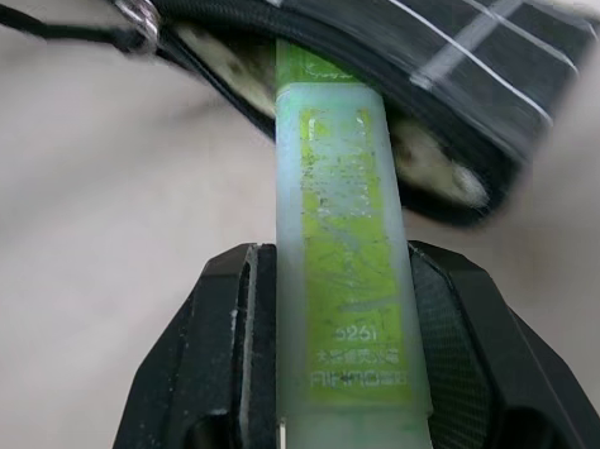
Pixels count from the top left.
Give me the range from the camera to the light-green highlighter at (334, 156). 10.4 cm.
So how far away from us is the point at (174, 225) in this picture? 20.6 cm.
Am I right that the point at (341, 438) is closer to the camera than the point at (391, 100), or not? Yes.
How far from the camera would you say the point at (484, 60) is? 13.8 cm.
Q: distance between the point at (391, 100) and the point at (505, 103)? 3.0 cm.
Between the point at (265, 368) and the point at (220, 82), which is nearer the lens? The point at (265, 368).
Quick one: depth of the point at (505, 103)? 12.7 cm.
Measure the light-green highlighter at (334, 156) to the point at (174, 225), straight line. 11.9 cm.
